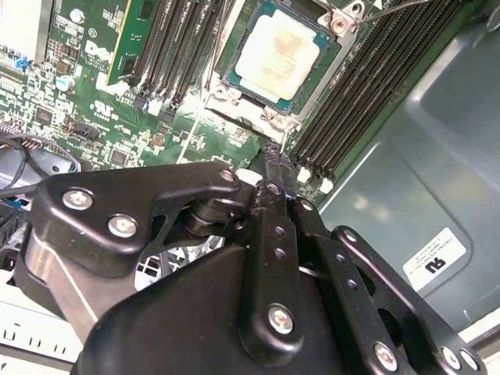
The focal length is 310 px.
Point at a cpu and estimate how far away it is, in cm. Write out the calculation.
Pixel: (277, 53)
Edge pixels: (257, 93), (297, 20)
Span in the image = sqrt((297 - 257)^2 + (93 - 20)^2) = 83 px
Real span: about 4.9 cm
Depth = focal length * real span / span in the image = 310 * 4.9 / 83 = 18.3 cm
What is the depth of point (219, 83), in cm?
20.4
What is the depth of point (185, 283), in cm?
6.7
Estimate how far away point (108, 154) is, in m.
0.242
